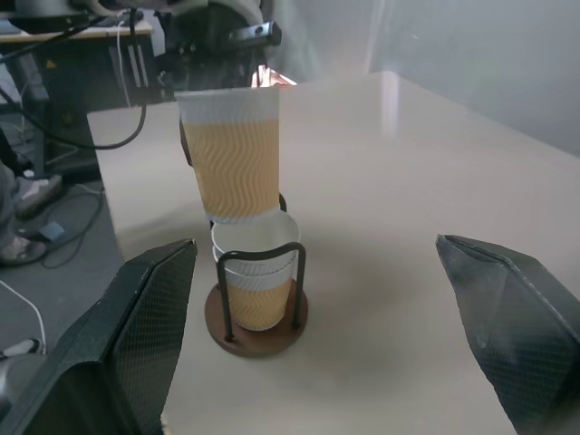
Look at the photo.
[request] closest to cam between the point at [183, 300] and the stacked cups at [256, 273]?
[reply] The point at [183, 300].
